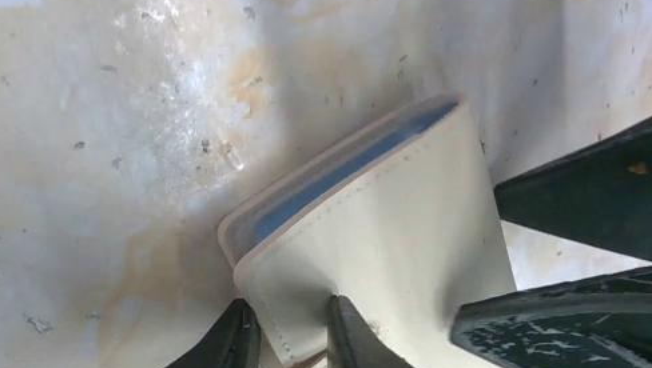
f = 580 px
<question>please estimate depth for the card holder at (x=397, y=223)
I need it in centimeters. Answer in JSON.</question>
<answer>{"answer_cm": 14.9}</answer>
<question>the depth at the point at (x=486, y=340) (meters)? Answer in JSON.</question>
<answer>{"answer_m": 0.152}</answer>
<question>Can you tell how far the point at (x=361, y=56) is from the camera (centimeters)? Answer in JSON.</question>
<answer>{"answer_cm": 15.5}</answer>
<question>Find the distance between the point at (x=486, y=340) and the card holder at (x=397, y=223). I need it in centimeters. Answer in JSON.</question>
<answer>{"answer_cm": 4.0}</answer>
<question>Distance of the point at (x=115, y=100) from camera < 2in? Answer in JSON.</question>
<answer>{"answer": false}</answer>
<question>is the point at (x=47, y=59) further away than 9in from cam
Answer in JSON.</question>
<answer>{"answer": false}</answer>
